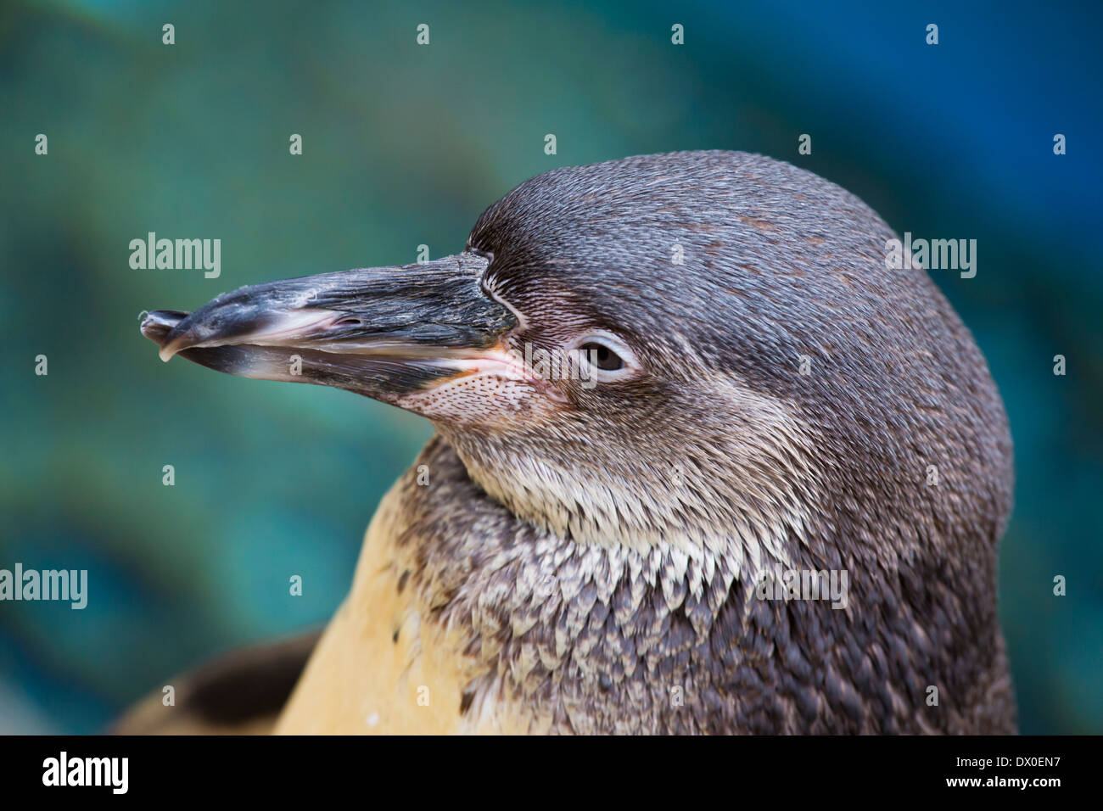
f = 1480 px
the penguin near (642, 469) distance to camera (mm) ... 246
